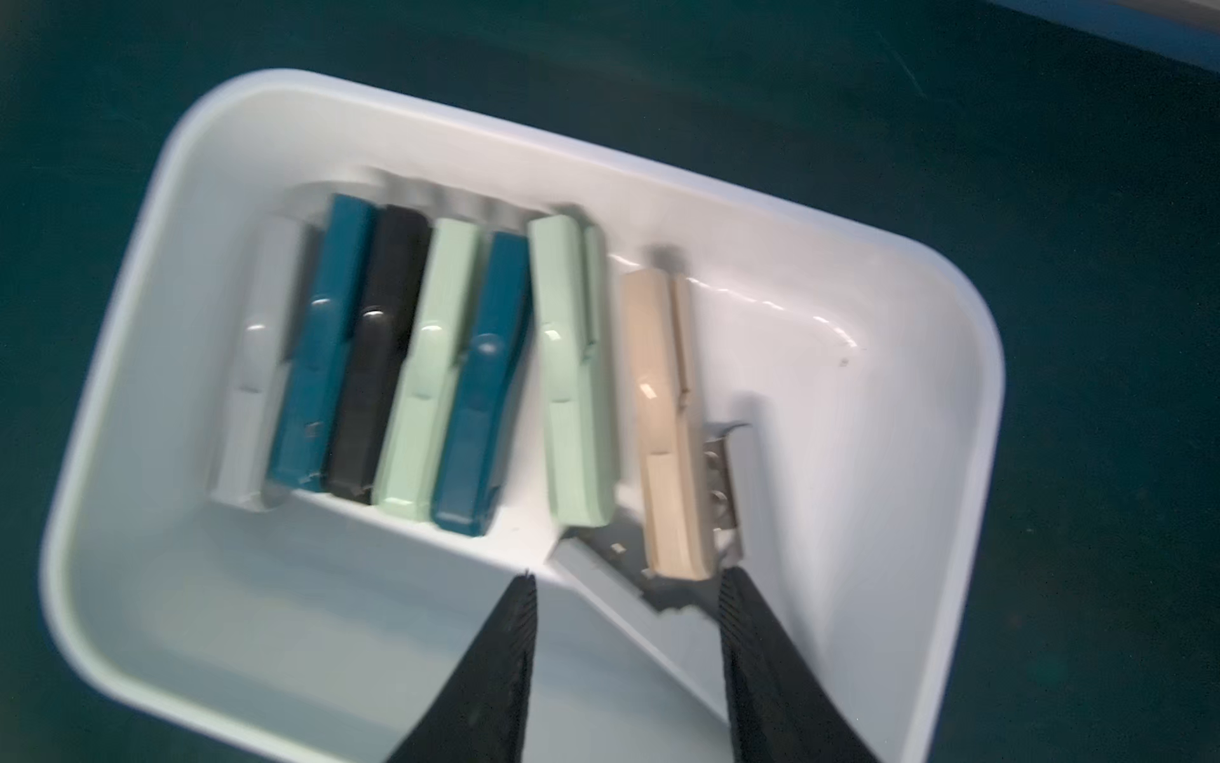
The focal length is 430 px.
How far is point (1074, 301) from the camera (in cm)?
23.4
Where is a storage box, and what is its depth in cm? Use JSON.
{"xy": [298, 594], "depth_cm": 22.0}
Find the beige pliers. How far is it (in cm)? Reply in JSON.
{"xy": [667, 423], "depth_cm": 20.5}
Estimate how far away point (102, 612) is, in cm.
17.5
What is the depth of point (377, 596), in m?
0.230
